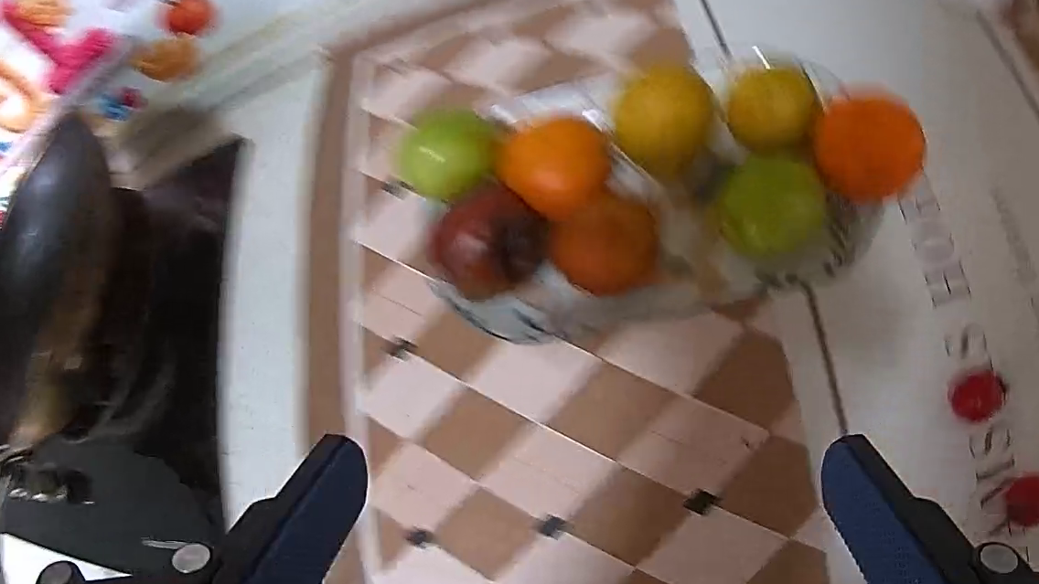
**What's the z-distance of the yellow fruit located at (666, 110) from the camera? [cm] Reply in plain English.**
The yellow fruit located at (666, 110) sits about 29.3 cm away.

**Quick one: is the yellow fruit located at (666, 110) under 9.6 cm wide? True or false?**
true

